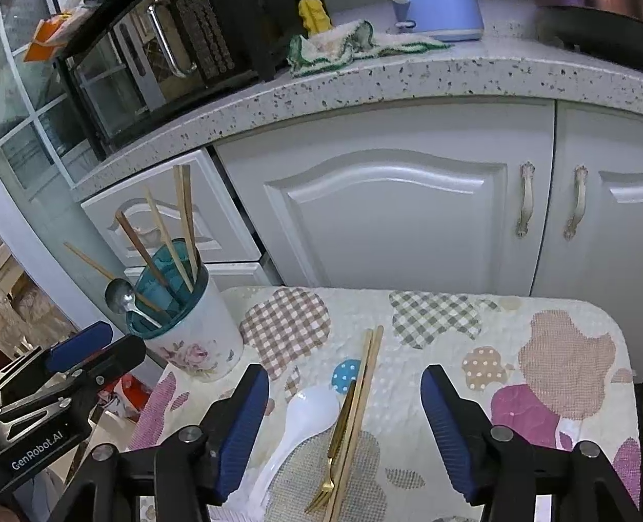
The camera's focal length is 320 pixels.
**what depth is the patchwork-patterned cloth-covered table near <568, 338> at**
Looks like 25.5 cm.

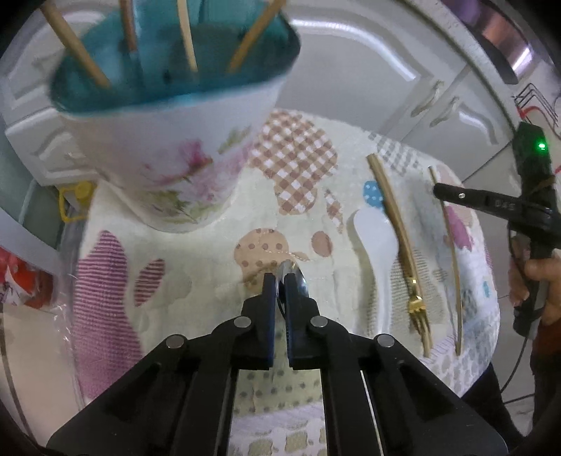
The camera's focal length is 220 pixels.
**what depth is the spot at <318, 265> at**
Looks like 16.3 cm.

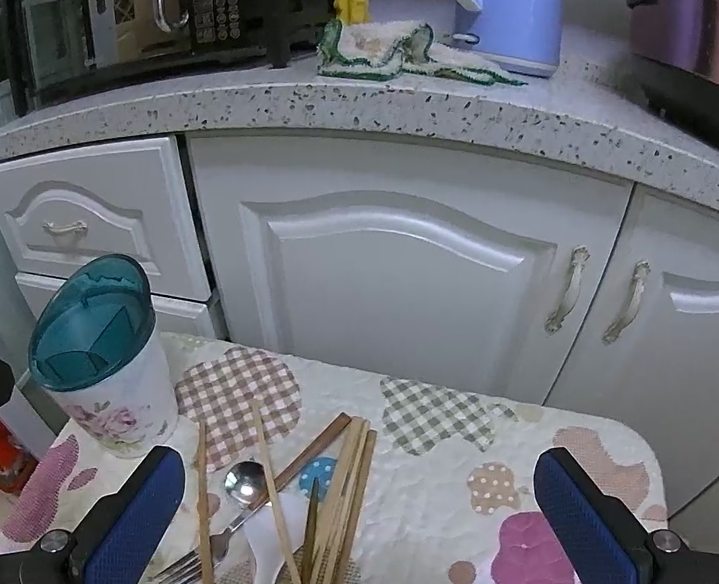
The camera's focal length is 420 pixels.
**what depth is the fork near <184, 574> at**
Looks like 23.6 cm.

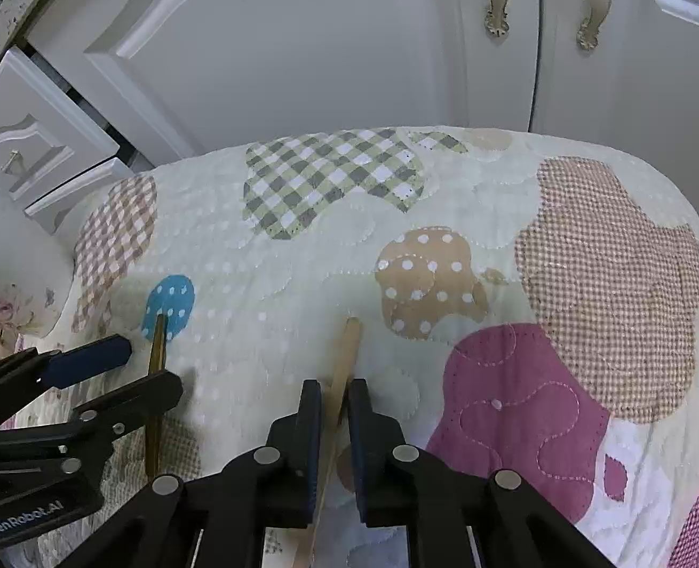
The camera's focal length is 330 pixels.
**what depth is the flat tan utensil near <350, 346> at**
Looks like 13.1 cm.

